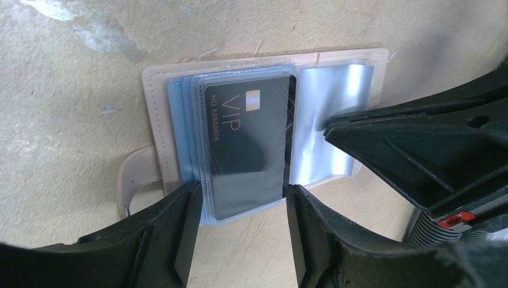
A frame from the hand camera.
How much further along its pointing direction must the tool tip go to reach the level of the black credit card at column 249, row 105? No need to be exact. 3 centimetres.
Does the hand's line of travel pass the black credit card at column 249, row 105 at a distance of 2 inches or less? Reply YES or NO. YES
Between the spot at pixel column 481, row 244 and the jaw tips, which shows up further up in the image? The jaw tips.
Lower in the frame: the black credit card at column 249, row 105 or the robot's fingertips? The robot's fingertips.
